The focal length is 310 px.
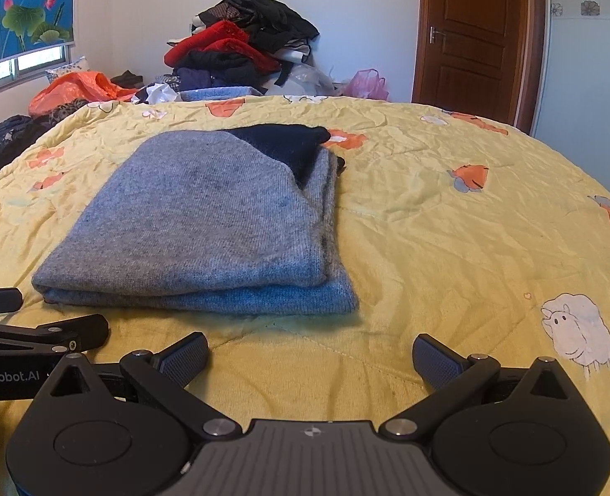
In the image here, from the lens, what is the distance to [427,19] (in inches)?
66.23

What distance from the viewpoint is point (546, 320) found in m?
0.145

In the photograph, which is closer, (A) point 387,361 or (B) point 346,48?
(A) point 387,361

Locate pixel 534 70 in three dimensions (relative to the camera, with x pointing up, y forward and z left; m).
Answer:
(0.806, 0.909, -1.001)

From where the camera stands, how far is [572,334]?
13.3 cm

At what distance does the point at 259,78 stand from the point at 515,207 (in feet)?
5.481

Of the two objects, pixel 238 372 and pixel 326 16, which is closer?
pixel 238 372

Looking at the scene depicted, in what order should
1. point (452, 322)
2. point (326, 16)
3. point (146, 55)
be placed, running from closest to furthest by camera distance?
point (452, 322) < point (326, 16) < point (146, 55)

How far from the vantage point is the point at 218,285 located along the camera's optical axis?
5.70 inches

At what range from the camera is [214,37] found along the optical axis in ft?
4.587

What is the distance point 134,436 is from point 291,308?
0.109 m

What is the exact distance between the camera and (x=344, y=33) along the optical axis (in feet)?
6.205

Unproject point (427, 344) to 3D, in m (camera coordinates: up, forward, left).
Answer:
(-0.040, 0.118, -0.052)

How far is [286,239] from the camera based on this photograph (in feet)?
0.535

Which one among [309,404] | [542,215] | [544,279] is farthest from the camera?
[542,215]

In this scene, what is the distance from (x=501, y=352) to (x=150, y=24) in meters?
3.054

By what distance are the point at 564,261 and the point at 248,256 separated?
9.72 inches

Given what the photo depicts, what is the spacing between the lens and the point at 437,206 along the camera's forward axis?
0.259 metres

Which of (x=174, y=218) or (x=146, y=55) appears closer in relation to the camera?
(x=174, y=218)

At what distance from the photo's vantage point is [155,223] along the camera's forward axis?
19.5 cm

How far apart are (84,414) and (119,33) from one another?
10.645 ft

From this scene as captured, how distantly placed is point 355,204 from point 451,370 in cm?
18.3

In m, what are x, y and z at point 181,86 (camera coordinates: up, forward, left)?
(0.914, 1.471, 0.691)
